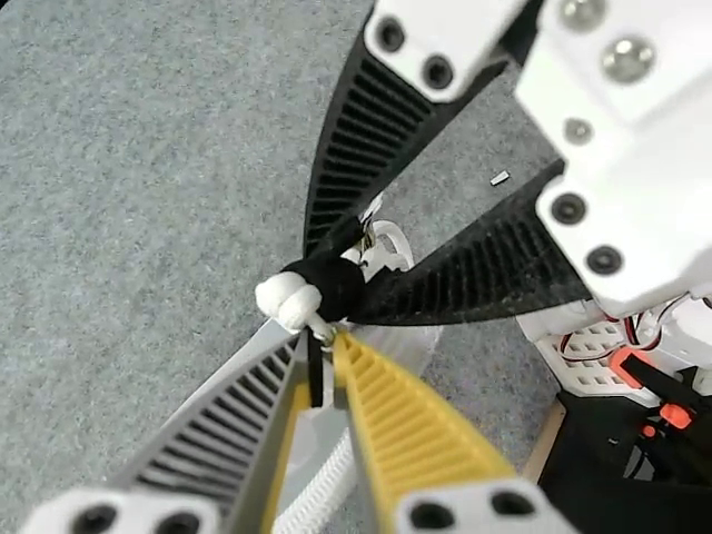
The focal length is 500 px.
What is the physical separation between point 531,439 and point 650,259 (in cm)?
23.0

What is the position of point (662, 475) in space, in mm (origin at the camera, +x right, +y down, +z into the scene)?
(169, 114, 269)

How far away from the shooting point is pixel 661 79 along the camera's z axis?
0.07 metres

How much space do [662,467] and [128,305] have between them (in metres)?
0.32

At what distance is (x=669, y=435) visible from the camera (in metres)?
0.27

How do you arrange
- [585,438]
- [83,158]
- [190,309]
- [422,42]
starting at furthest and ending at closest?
[83,158]
[190,309]
[585,438]
[422,42]

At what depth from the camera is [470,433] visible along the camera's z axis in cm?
9.0

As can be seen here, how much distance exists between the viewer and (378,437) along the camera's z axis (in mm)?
93

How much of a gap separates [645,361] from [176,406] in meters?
0.27

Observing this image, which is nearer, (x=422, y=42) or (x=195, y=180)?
(x=422, y=42)

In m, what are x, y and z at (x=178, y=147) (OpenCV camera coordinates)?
(-0.114, -0.078, 0.350)

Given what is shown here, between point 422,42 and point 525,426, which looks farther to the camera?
point 525,426

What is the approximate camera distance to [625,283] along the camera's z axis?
0.288 feet

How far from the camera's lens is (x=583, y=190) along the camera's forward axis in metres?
0.09

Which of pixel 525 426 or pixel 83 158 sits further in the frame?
pixel 83 158

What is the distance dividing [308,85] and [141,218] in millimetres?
145

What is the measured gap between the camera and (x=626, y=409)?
27.6 cm

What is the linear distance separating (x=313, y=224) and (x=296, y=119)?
21.8 centimetres

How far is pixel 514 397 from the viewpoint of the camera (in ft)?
0.95

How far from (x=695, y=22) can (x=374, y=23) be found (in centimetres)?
5.3

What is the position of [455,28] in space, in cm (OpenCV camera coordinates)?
(1.9, -4.0, 8.8)

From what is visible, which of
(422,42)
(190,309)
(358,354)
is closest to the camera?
(422,42)

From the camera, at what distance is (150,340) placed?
0.32 m
